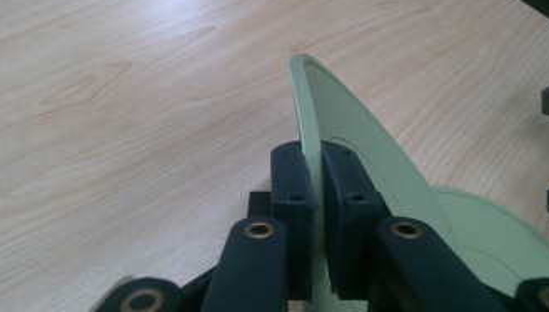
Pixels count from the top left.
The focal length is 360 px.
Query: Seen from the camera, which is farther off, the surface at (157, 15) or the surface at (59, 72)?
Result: surface at (157, 15)
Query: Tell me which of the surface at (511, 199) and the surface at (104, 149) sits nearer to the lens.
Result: surface at (104, 149)
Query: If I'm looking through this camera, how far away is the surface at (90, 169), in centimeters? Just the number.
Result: 20
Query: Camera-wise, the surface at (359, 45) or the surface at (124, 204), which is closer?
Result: surface at (124, 204)
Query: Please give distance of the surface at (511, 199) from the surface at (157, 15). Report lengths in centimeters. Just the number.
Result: 29
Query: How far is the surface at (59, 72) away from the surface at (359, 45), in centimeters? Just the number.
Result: 22
